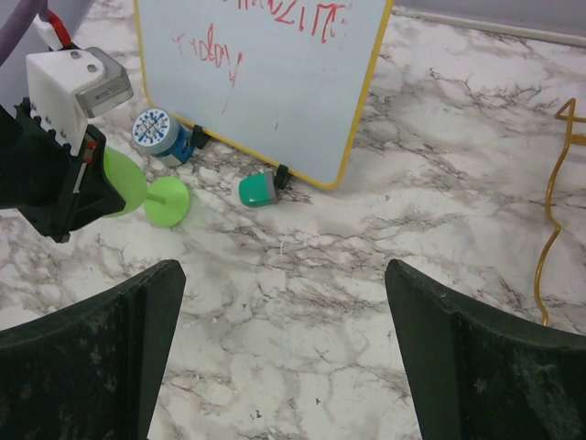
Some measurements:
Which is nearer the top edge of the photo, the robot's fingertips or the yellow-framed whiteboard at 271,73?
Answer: the yellow-framed whiteboard at 271,73
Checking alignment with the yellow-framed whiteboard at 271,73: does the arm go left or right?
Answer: left
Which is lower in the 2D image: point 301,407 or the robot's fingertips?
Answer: point 301,407
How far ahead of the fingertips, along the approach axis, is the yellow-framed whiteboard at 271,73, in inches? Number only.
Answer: 13.1
